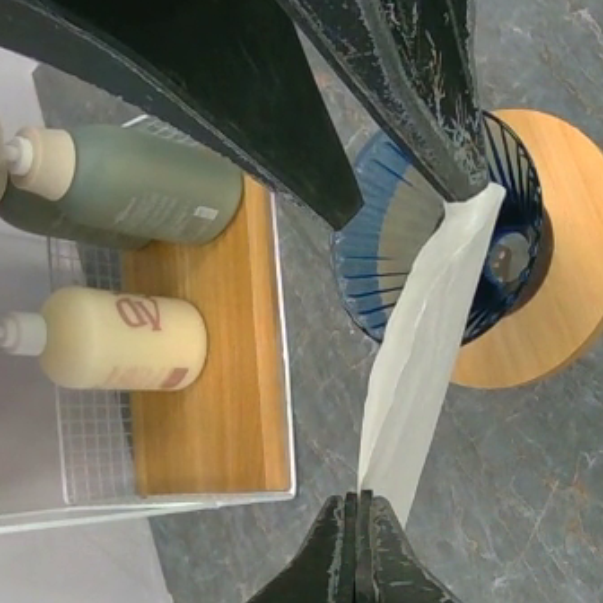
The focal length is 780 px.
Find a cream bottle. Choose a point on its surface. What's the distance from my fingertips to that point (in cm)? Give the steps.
Where the fingertips would meet: at (358, 515), depth: about 14.9 cm
Cream bottle: at (110, 340), depth: about 57.0 cm
Ahead = object depth - fingertip depth = 57.0 - 14.9 = 42.1 cm
Right of the fingertips: about -18.7 cm
Down from the fingertips: about -7.6 cm
Distance = sqrt(ahead^2 + right^2 + down^2) = sqrt(42.1^2 + (-18.7)^2 + (-7.6)^2) = 46.7 cm
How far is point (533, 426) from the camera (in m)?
0.48
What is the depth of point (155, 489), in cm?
69.7
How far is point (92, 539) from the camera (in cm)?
68.5
